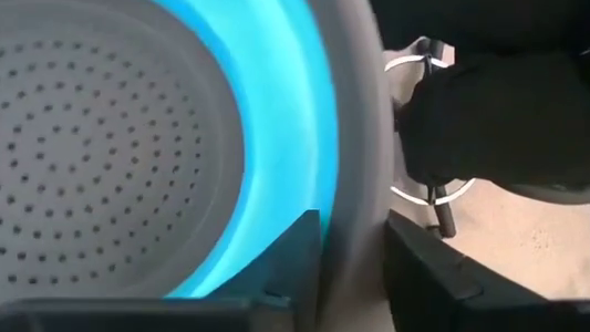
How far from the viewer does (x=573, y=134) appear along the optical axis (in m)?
0.44

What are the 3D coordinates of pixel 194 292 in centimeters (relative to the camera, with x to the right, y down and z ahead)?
(-4.0, 5.0, 14.5)

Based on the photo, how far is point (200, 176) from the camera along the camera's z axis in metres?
0.15

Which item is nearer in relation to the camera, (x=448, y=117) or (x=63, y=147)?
(x=63, y=147)

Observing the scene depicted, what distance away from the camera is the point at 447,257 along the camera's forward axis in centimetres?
7.1

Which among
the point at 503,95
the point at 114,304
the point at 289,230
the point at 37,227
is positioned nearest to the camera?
the point at 114,304

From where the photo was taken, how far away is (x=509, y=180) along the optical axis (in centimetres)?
48.8

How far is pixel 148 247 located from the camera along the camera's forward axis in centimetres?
14.8

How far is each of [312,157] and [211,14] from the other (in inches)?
2.56

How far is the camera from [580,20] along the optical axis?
426 mm

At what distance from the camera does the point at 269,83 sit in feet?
0.42

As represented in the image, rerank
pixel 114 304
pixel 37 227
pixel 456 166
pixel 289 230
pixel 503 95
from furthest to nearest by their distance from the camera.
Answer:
pixel 456 166, pixel 503 95, pixel 37 227, pixel 289 230, pixel 114 304

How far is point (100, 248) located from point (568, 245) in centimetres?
130.3

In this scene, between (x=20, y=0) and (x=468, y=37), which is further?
(x=468, y=37)

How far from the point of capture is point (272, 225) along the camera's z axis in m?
0.13

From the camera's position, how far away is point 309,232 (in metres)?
0.09

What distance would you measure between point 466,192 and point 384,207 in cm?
95.9

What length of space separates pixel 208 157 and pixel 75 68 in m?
0.06

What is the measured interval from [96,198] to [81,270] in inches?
1.11

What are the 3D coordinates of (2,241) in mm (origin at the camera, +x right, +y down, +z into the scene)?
(-106, 28, 138)

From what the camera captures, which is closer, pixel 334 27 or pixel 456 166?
pixel 334 27

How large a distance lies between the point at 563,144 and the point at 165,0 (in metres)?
0.51

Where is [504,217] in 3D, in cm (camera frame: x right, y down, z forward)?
(59.8, 14.7, 97.9)
